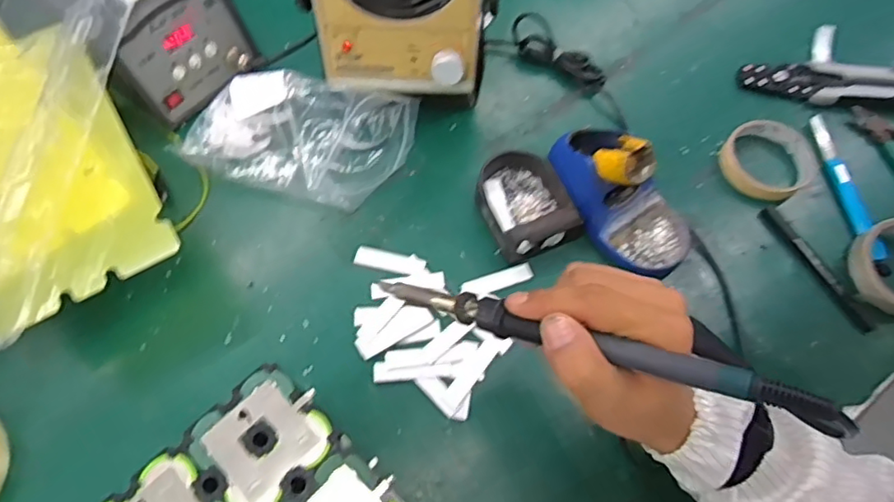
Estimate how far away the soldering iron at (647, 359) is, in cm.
29.5
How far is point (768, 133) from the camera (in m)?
0.571
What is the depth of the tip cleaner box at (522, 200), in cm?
55.1
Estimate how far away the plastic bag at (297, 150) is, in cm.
55.6
